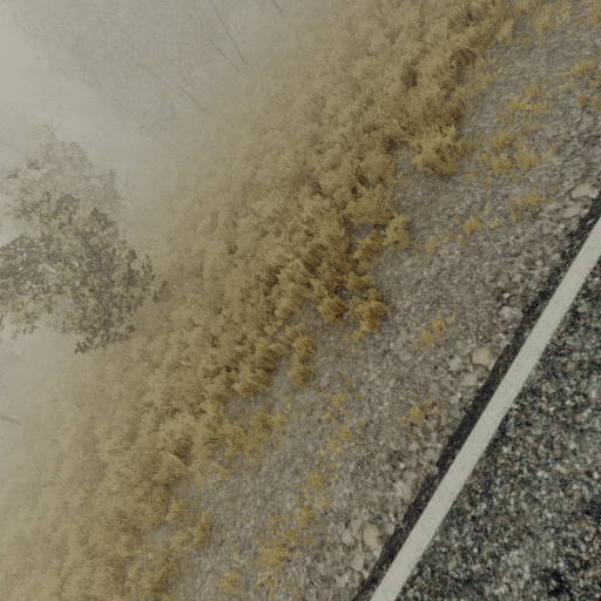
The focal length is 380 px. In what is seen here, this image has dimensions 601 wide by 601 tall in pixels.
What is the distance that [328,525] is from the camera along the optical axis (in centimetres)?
405

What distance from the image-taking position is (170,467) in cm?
614

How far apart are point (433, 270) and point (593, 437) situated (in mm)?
2372

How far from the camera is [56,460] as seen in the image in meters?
9.86

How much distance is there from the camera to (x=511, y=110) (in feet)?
17.1

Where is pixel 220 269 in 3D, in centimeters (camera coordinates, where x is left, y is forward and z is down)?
(193, 870, -75)

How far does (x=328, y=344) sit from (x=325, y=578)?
2596mm

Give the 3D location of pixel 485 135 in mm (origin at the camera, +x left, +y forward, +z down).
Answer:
(-2552, 5363, -2318)

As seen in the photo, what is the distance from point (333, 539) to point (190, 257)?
876 cm

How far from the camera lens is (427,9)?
8.17 metres

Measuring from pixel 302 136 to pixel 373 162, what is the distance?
163 inches

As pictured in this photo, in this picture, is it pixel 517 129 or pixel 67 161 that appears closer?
pixel 517 129

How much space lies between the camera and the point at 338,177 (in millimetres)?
7368

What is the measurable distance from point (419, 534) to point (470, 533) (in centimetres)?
42

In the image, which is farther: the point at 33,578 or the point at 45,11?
the point at 45,11

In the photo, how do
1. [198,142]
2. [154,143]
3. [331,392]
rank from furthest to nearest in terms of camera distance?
[154,143], [198,142], [331,392]

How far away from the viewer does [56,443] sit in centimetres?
1063

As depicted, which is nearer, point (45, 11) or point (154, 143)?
point (45, 11)

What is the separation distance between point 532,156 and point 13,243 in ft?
31.9

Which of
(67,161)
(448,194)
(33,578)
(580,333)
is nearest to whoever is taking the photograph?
(580,333)

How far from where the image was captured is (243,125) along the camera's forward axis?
12.7 m

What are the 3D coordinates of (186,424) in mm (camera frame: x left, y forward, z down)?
(1981, 6384, 2099)

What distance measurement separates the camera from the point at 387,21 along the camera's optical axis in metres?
9.40
